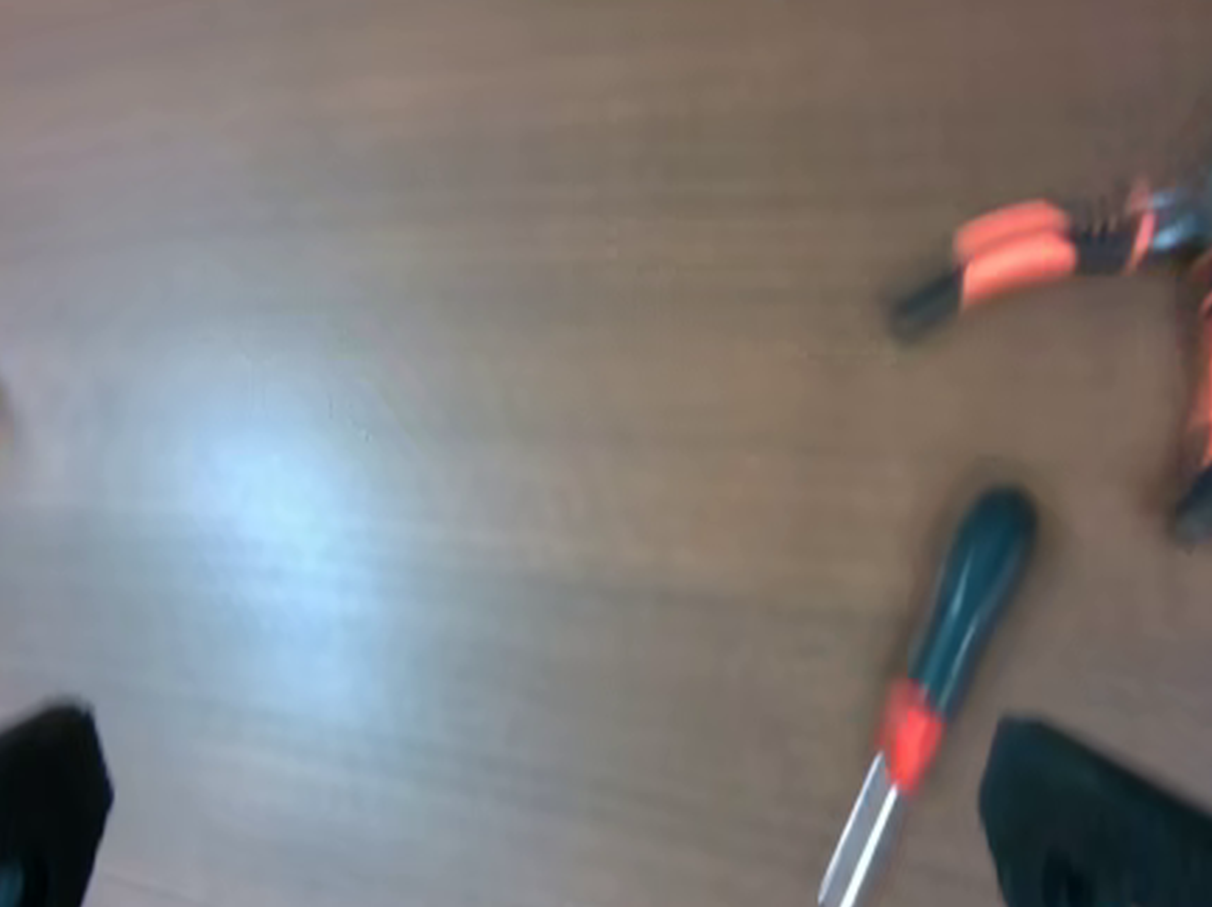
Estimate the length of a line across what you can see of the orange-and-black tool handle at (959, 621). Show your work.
Physical size: about 9.8 cm
Edge pixels: (891, 781), (1017, 488)
Apparent size = sqrt((1017 - 891)^2 + (781 - 488)^2) = 319 px
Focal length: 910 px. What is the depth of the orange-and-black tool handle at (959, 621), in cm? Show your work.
Distance from the camera = focal length * physical size / apparent size = 910 * 9.8 / 319 = 28.0 cm
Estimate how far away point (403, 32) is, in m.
0.474
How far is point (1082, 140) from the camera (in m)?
0.335
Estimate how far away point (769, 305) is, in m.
0.351
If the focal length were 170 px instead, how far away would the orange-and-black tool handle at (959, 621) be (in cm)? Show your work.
Distance from the camera = focal length * physical size / apparent size = 170 * 9.8 / 319 = 5.2 cm
